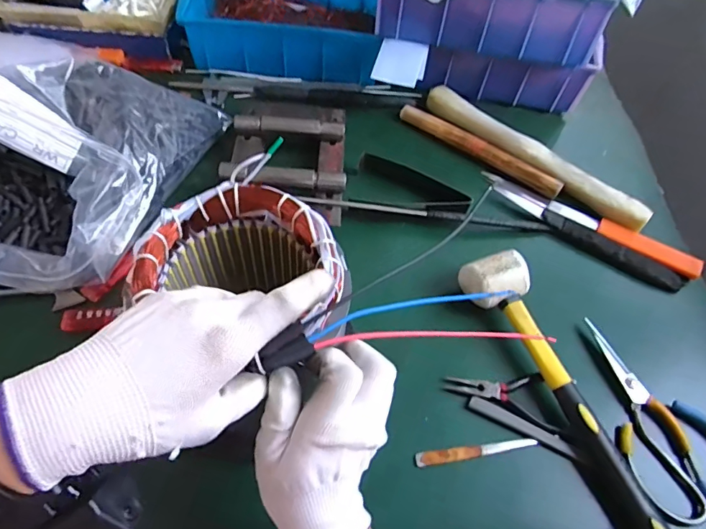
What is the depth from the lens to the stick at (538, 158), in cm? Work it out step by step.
Edge pixels: (429, 95), (647, 224)
True size parallel to the image plane ≈ 33.3 cm
Size in the image = √((647 - 429)² + (224 - 95)²) = 253 px
Focal length ≈ 460 px
Distance = focal length × true size / size in the image = 460 × 33.3 / 253 = 60.5 cm
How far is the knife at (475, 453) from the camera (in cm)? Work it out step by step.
Edge pixels: (414, 461), (536, 440)
True size parallel to the image plane ≈ 11.0 cm
Size in the image = √((536 - 414)² + (461 - 440)²) = 124 px
Distance = focal length × true size / size in the image = 460 × 11.0 / 124 = 40.8 cm
